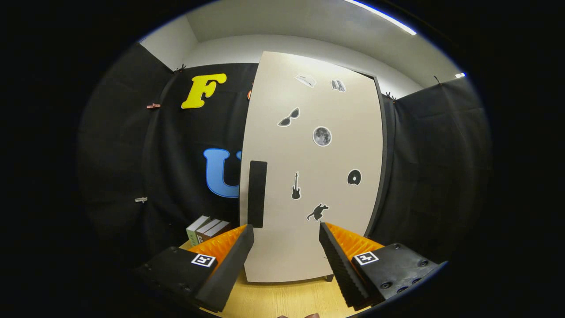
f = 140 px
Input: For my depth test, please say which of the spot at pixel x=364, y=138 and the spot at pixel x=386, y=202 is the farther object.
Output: the spot at pixel x=386, y=202
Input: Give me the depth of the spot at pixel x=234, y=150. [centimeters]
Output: 78.6 cm
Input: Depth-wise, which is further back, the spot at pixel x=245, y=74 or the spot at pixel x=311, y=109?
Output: the spot at pixel x=245, y=74
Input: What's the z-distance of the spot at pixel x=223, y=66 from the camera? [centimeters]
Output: 78.0 cm
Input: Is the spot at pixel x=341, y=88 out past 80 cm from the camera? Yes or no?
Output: no
